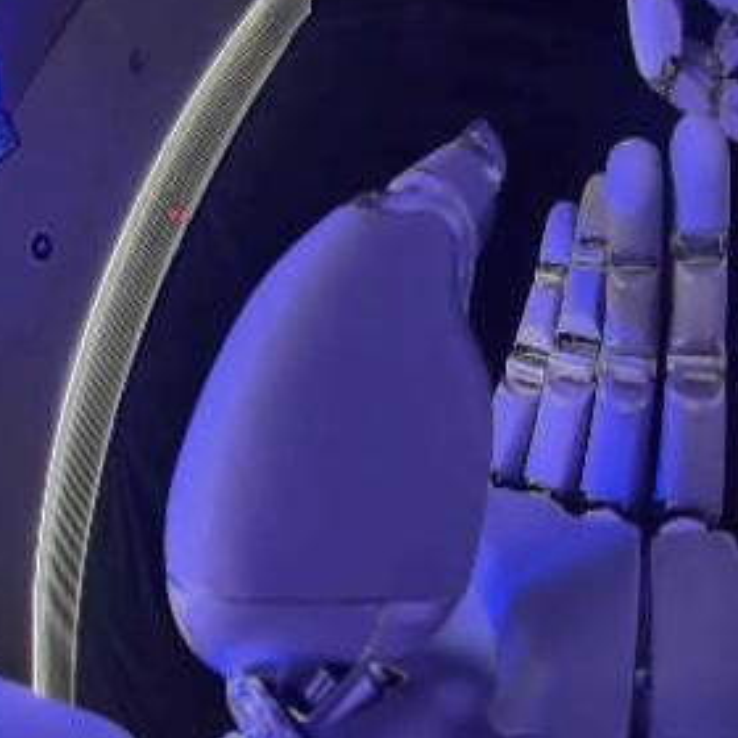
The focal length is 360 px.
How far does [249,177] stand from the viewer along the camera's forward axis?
1211 millimetres

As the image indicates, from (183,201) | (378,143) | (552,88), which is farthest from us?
(183,201)

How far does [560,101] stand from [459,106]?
0.894 feet

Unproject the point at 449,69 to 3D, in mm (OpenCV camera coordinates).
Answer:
(208, -688, 859)

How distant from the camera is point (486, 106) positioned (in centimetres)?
77.4

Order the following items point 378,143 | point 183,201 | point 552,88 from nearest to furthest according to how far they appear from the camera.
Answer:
point 552,88 → point 378,143 → point 183,201

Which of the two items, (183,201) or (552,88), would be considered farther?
(183,201)

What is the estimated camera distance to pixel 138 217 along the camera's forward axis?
120.1 cm

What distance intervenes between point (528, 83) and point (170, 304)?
1365mm

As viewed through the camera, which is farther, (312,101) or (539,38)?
(312,101)

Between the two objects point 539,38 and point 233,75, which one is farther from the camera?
point 233,75

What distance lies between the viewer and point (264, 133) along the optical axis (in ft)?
4.051

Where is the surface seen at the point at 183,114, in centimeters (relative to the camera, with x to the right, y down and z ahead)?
(-78.4, -75.1, 120.1)

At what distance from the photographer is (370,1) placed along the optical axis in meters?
1.125

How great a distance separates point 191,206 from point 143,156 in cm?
25.0

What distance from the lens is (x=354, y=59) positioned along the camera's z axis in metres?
1.083

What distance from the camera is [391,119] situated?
3.058 feet

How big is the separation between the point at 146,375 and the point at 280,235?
2.426ft

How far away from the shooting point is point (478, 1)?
0.846 meters

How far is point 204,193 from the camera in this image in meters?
1.340

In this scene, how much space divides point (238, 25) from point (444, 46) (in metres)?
0.974

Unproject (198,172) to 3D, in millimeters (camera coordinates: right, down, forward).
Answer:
(-711, -587, 1291)

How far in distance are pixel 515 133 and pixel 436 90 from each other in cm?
29.3
